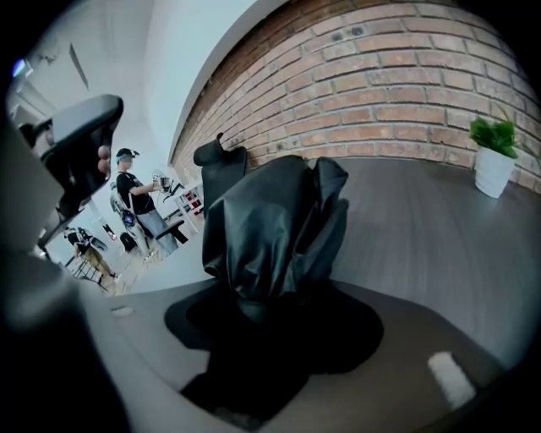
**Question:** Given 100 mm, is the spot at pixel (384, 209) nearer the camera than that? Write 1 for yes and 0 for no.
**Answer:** 0

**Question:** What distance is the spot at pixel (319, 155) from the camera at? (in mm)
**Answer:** 489

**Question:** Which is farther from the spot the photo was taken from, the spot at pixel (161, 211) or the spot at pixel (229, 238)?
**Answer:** spot at pixel (161, 211)

